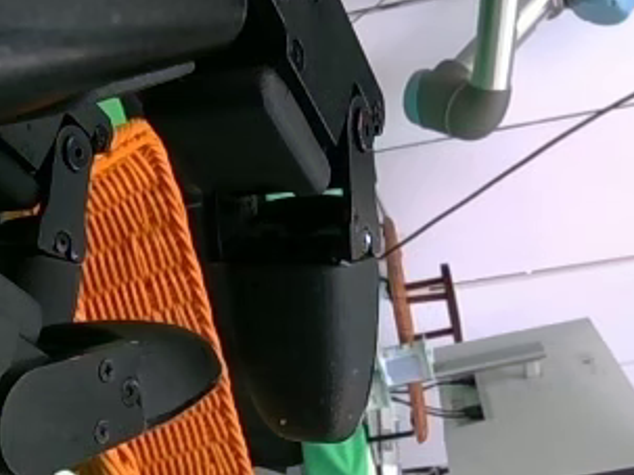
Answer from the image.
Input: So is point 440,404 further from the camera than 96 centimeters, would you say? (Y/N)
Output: Y.
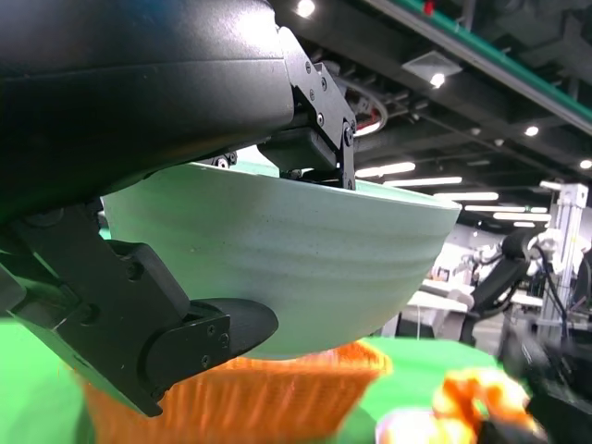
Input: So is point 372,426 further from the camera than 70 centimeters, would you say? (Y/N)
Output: N.
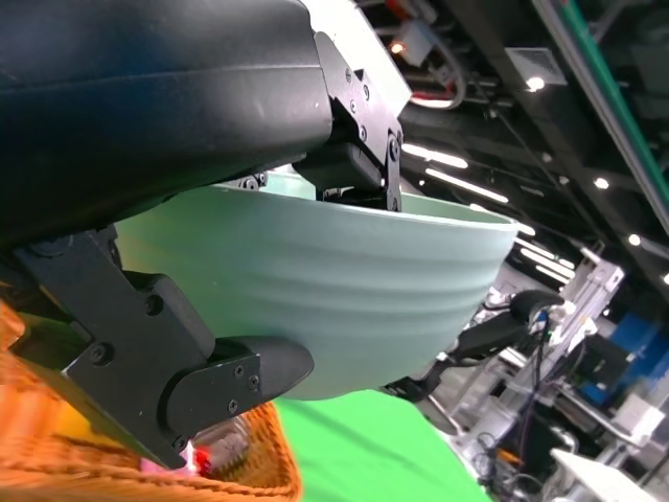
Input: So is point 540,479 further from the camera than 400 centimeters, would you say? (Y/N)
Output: N.
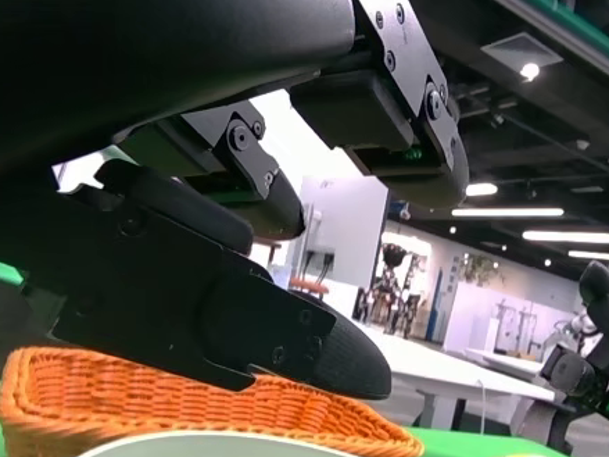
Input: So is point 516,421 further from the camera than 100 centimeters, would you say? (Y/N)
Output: Y.
